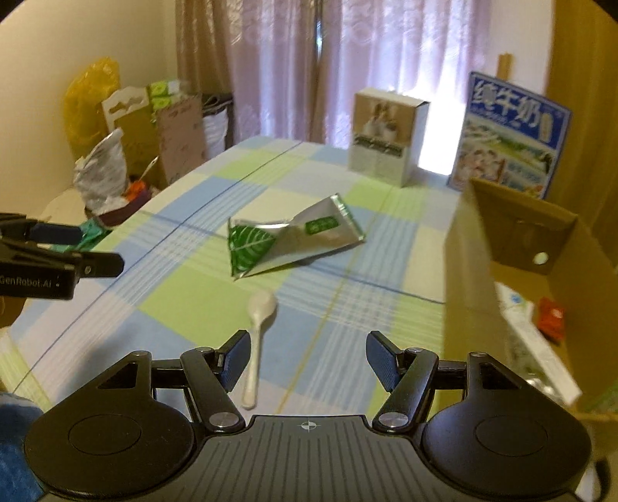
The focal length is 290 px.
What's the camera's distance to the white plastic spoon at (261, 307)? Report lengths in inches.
12.6 in
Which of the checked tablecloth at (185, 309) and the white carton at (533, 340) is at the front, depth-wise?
the white carton
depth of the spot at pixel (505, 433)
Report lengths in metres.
0.043 m
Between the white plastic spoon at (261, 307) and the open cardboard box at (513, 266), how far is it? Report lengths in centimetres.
39.9 cm
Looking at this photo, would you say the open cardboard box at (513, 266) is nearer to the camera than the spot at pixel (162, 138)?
yes
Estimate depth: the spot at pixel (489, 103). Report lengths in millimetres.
424 mm
